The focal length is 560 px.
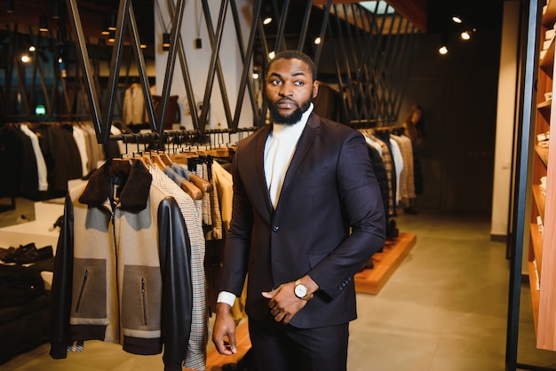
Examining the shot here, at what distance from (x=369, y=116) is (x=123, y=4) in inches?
177

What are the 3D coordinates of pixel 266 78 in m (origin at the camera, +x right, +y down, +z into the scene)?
(-0.04, -0.38, 2.00)

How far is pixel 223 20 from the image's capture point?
146 inches

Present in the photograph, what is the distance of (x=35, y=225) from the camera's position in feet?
16.4

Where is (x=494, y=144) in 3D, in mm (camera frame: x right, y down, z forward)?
(3600, -687, 9398)

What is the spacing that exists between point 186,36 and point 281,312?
16.4ft

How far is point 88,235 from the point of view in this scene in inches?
98.7

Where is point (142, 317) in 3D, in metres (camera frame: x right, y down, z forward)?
(-0.59, 0.57, 2.45)

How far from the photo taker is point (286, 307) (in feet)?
5.98

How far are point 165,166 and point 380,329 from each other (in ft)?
7.84

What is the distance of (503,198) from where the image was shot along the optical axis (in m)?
7.14

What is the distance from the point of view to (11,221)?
22.9 ft

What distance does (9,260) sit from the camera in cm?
440

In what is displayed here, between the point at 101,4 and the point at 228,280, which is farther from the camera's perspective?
the point at 101,4

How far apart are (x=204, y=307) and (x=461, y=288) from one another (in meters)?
3.62

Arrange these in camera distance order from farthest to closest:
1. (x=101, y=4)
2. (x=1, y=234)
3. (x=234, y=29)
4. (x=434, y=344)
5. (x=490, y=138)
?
(x=490, y=138)
(x=101, y=4)
(x=234, y=29)
(x=1, y=234)
(x=434, y=344)

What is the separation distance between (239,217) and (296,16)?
732cm

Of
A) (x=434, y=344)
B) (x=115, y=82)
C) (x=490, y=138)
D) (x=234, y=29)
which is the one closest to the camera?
(x=115, y=82)

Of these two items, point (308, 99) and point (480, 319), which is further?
point (480, 319)

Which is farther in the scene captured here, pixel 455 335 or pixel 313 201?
pixel 455 335

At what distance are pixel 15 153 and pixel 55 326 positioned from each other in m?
4.60

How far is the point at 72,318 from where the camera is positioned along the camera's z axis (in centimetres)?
254

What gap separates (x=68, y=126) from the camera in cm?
734
